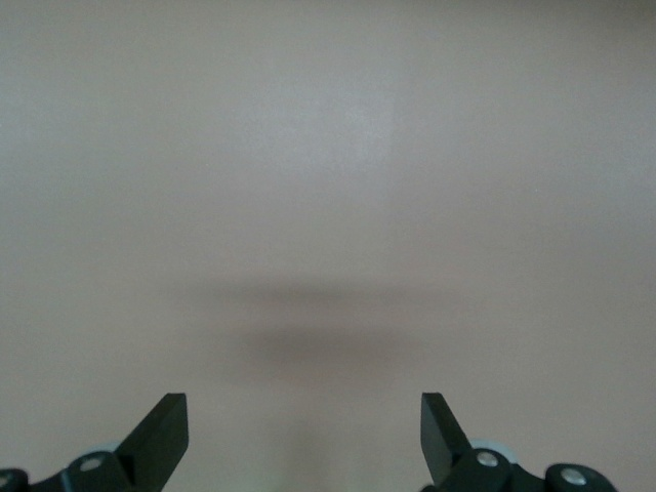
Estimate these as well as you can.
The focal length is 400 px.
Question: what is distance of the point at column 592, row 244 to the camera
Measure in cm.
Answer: Roughly 60.1cm.

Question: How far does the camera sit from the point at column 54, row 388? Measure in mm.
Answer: Roughly 639mm.

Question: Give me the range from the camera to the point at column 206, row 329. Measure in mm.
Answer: Roughly 623mm.

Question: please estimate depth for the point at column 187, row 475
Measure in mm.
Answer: Roughly 661mm.

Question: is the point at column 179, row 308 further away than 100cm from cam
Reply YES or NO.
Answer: NO.

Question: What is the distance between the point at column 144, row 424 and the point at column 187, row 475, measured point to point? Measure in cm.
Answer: Roughly 65.0cm.

